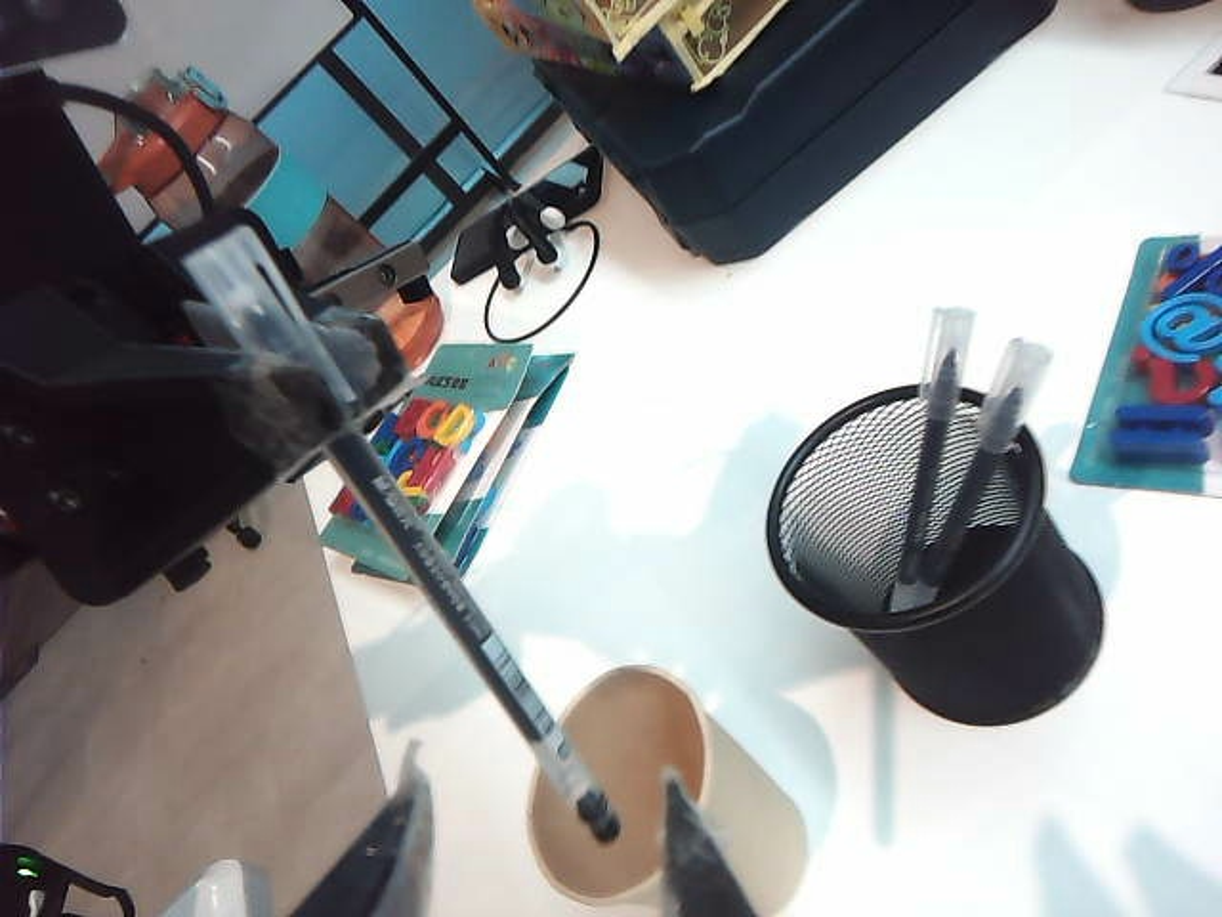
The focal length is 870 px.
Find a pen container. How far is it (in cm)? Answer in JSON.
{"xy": [1003, 644], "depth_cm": 27.9}
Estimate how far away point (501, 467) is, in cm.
59.4
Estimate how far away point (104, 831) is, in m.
2.10
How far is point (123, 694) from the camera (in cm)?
244.3
